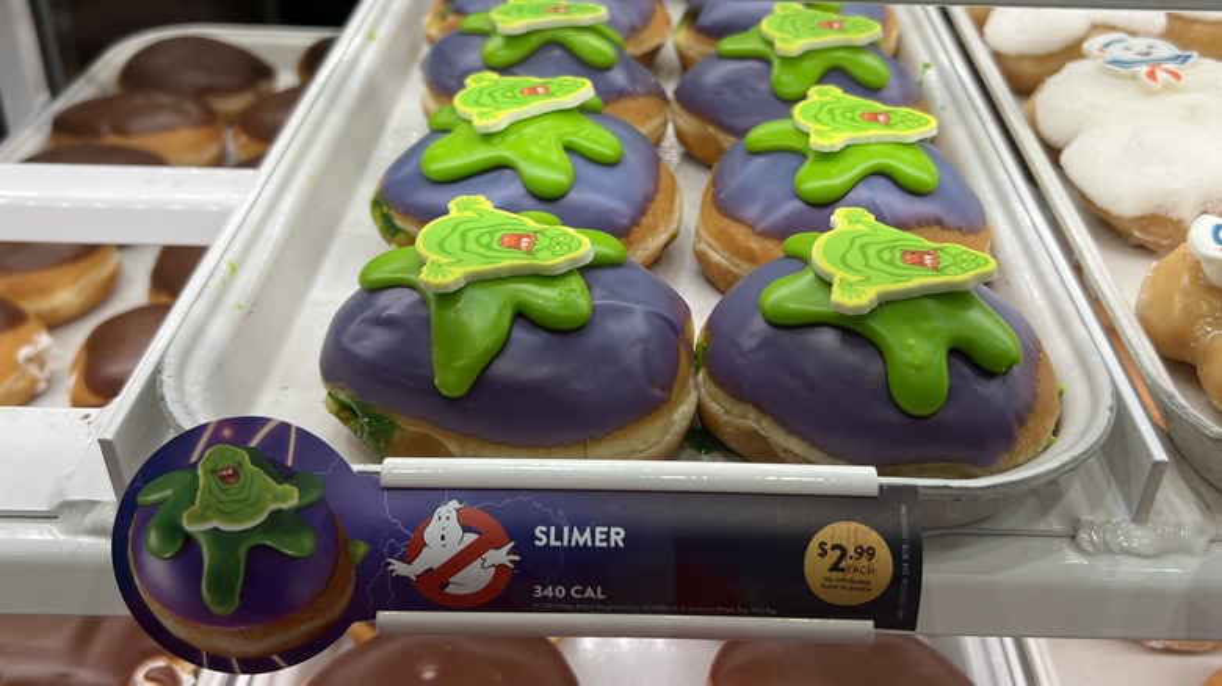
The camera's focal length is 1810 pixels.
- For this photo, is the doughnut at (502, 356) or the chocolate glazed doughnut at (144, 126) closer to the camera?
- the doughnut
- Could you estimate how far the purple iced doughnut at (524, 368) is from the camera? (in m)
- ~0.449 metres
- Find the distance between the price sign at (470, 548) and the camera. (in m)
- ~0.387 metres
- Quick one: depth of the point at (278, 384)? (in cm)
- ~50.1 centimetres
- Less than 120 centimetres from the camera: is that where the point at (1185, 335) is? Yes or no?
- yes
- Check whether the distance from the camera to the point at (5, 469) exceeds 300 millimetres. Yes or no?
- yes
